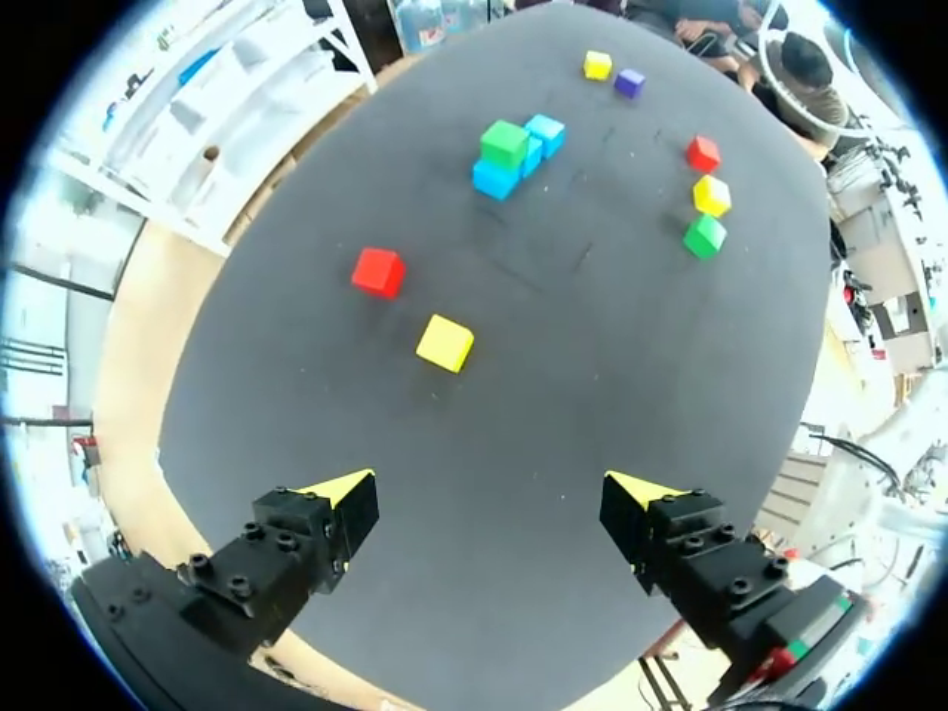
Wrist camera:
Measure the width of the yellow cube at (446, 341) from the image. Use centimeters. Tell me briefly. For the yellow cube at (446, 341), the width is 3.5 centimeters.
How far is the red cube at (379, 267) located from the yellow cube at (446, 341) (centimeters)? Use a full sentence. The distance of the red cube at (379, 267) from the yellow cube at (446, 341) is about 8.2 centimeters.
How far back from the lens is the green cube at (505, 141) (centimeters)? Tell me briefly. The depth of the green cube at (505, 141) is 19.9 centimeters.
